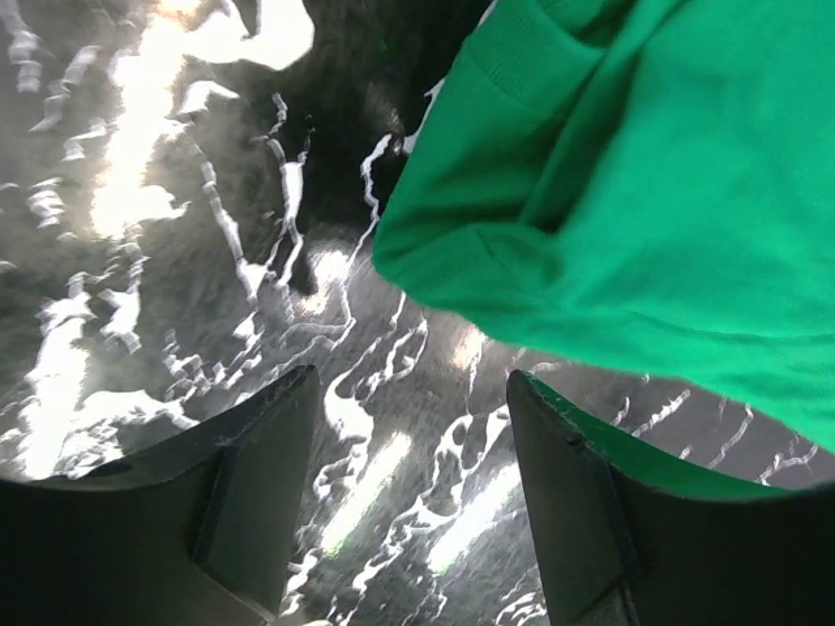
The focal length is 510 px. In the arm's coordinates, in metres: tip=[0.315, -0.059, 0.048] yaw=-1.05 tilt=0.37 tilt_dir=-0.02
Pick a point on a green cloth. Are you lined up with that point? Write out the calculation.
Green cloth: at (613, 196)
Going straight down, the gripper lands at: (395, 322)
Error right in the image ≈ 0.055 m
Error up in the image ≈ 0.053 m
Image right, in the arm's axes = (cos(yaw), sin(yaw)) = (cos(-1.05), sin(-1.05)) = (0.498, -0.867)
Image up, in the arm's axes = (-sin(yaw), cos(yaw)) = (0.867, 0.498)
Move = error right * image right + error up * image up = 0.055 * (0.498, -0.867) + 0.053 * (0.867, 0.498) = (0.073, -0.021) m
Goal = tip + move = (0.315, -0.059) + (0.073, -0.021) = (0.388, -0.080) m
Length of the move = sqrt(0.073^2 + (-0.021)^2) = 0.076 m
Lined up (within 0.02 m)? 0.076 >= 0.02, so no
